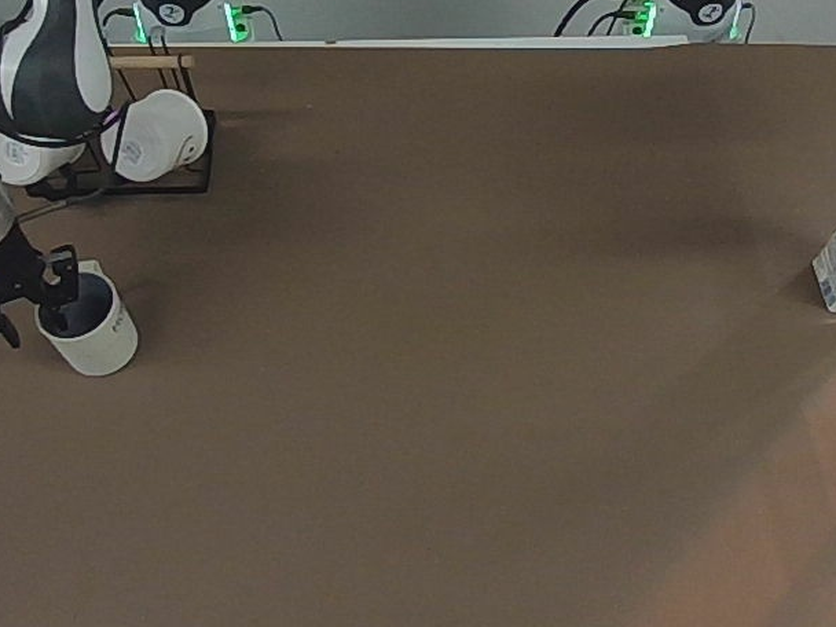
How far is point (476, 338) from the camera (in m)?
0.971
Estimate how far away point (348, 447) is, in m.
0.896
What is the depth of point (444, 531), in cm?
84.5
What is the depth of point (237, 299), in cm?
99.5
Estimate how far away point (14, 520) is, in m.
0.843
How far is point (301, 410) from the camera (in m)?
0.918
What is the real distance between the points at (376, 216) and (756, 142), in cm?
52.5
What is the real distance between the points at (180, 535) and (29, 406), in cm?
23.0
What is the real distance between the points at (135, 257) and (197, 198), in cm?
10.9
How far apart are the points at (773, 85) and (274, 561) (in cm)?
90.7
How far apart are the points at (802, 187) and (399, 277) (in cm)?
53.9
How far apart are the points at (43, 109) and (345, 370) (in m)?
0.427
